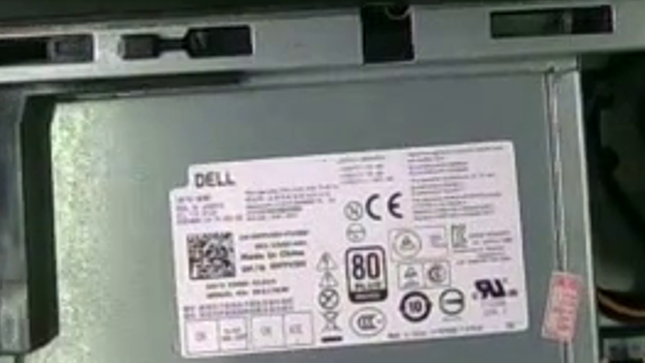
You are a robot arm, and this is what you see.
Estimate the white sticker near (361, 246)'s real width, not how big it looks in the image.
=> 0.04m.
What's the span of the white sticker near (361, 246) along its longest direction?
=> 0.08m.
